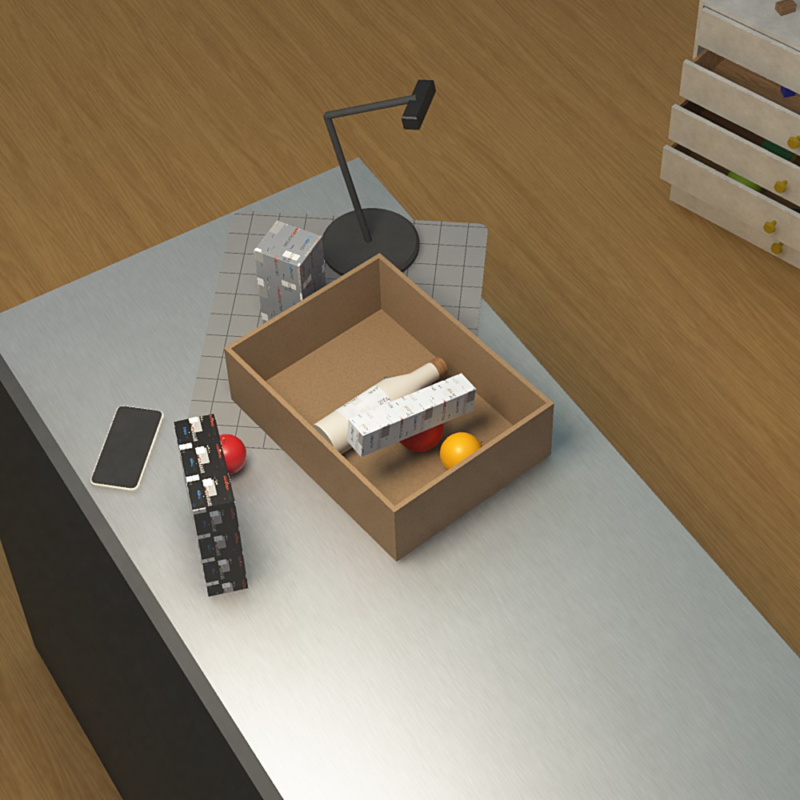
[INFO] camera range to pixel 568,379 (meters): 4.14
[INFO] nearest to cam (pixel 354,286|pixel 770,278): pixel 354,286
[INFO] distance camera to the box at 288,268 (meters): 2.85
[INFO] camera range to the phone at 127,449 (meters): 2.86
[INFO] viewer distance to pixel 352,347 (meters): 2.98
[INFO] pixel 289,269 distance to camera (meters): 2.85
